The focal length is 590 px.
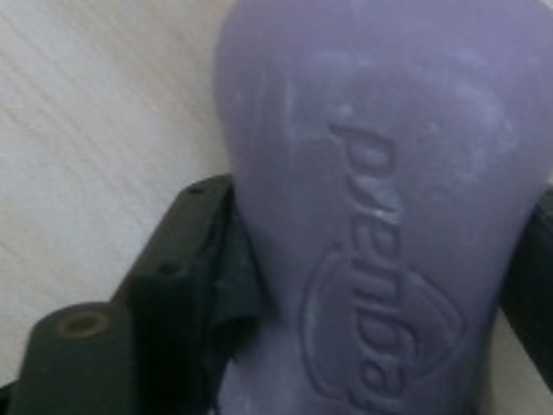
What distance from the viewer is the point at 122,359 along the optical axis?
0.062 metres

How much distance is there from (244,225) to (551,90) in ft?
0.142

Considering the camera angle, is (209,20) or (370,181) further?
(209,20)

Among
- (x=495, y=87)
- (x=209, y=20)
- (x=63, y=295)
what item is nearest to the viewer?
(x=495, y=87)

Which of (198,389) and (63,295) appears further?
(63,295)

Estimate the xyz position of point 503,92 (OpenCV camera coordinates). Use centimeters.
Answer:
(2.6, -1.3, 6.5)

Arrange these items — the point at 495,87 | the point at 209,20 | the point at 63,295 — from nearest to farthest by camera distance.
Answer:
1. the point at 495,87
2. the point at 209,20
3. the point at 63,295

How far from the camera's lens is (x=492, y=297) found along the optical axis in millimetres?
78

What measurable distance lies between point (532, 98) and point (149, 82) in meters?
0.068

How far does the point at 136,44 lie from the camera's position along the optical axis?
0.348 ft

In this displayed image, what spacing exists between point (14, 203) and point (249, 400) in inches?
2.54

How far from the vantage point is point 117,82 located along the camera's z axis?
0.109 metres

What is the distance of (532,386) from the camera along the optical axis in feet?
0.390

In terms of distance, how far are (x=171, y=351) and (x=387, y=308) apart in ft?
0.088

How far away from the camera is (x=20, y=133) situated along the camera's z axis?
0.114 meters

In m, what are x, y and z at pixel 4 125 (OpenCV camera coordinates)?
(-0.051, -0.016, 0.113)

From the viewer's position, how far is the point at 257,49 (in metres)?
0.070

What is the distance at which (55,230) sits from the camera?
0.120m

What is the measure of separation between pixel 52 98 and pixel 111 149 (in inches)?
0.56

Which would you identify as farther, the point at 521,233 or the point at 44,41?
the point at 44,41

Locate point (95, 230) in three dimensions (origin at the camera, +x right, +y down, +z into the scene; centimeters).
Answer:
(-3.6, 0.4, 11.9)

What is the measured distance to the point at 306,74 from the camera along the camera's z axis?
6.7 centimetres

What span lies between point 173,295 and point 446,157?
3.5 cm
